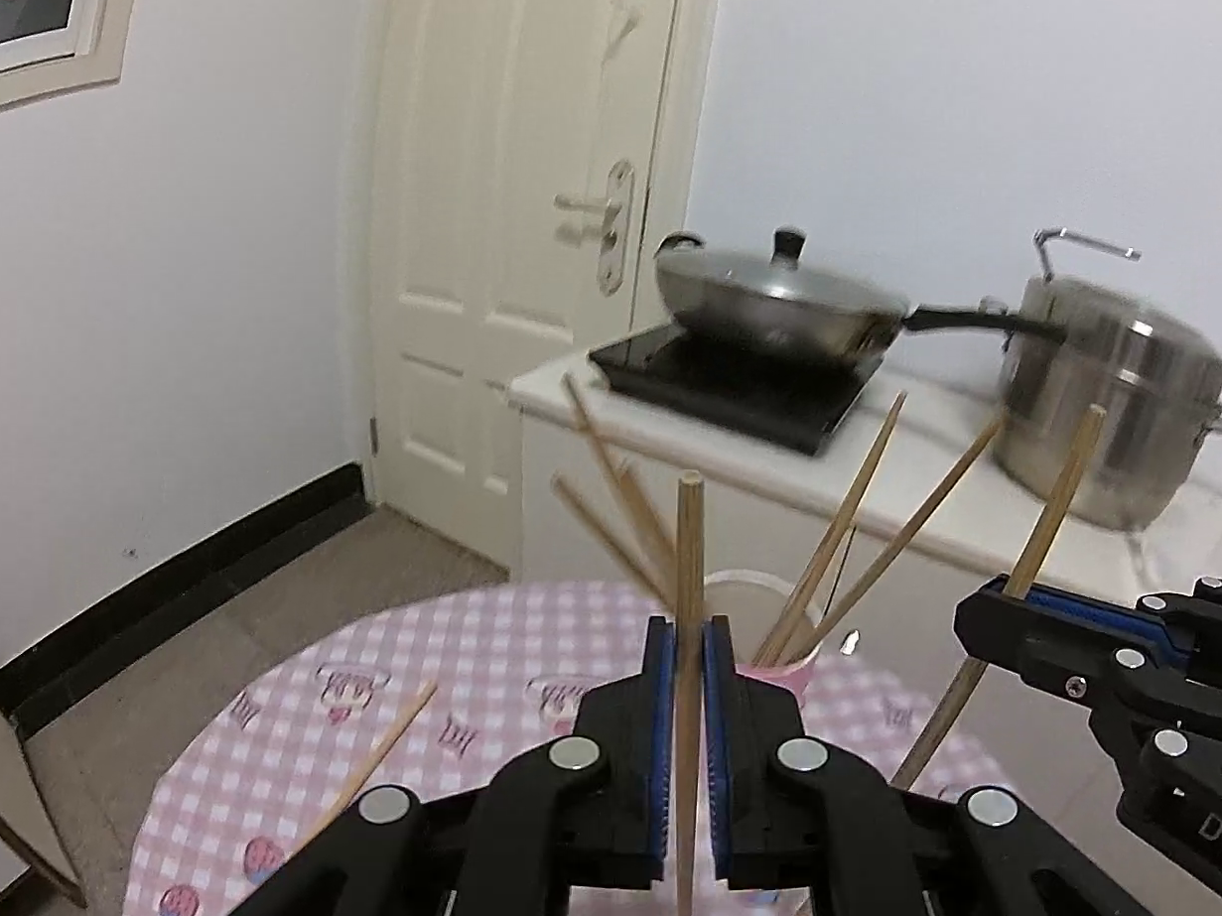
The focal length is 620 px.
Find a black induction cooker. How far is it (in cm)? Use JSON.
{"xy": [725, 382], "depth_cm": 66.1}
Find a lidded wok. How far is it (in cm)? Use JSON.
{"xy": [784, 298], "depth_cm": 60.0}
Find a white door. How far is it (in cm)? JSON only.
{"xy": [536, 169], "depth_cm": 108.5}
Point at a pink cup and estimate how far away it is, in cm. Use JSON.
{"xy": [799, 670], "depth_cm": 29.8}
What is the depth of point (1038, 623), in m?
0.126
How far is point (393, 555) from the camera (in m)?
1.548
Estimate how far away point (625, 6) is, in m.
0.868
